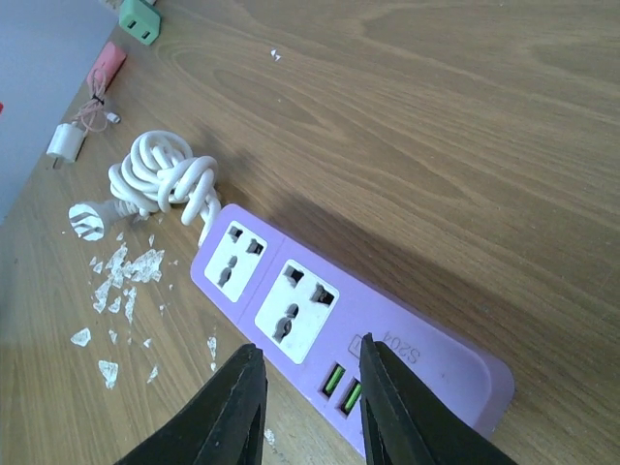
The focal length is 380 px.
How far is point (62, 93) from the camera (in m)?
0.627
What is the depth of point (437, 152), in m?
0.177
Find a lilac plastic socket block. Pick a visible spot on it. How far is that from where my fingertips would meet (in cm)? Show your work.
Where the fingertips would meet: pixel (313, 364), depth ≈ 9.6 cm
Lilac plastic socket block: pixel (472, 382), depth ≈ 11.1 cm
Ahead = object depth − fingertip depth = 11.1 − 9.6 = 1.5 cm
Right of the fingertips ≈ 4.7 cm
Down from the fingertips ≈ 1.1 cm
Total distance = √(ahead² + right² + down²) = √(1.5² + 4.7² + 1.1²) = 5.1 cm
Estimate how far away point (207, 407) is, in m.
0.064
